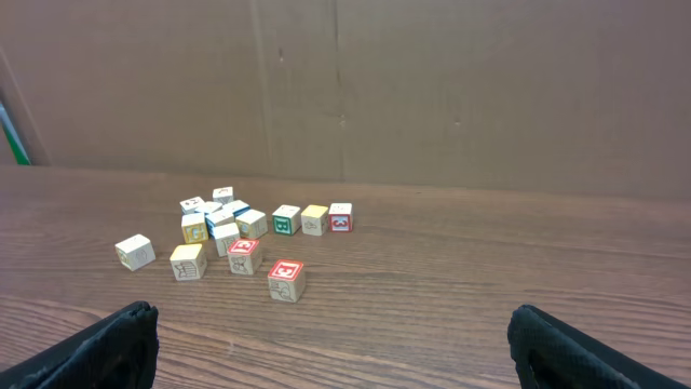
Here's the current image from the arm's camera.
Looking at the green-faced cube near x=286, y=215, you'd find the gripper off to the right in this shot.
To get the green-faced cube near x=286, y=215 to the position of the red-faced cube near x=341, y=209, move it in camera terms 0.076 meters to the right, 0.009 meters up and 0.004 meters forward.
